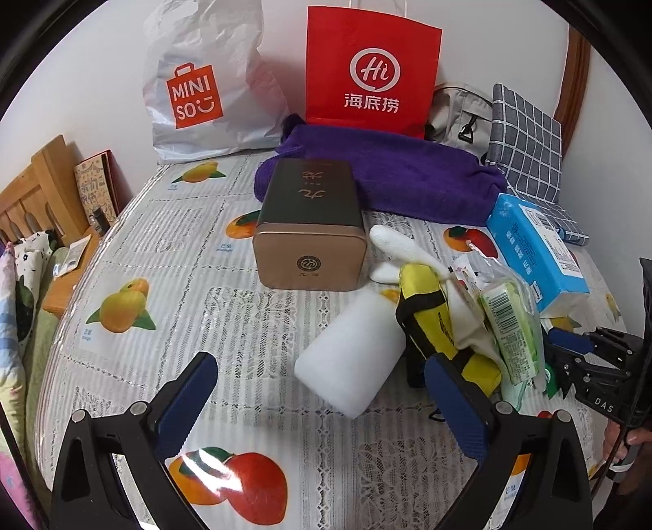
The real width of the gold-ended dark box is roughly 75mm.
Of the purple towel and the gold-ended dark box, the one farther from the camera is the purple towel.
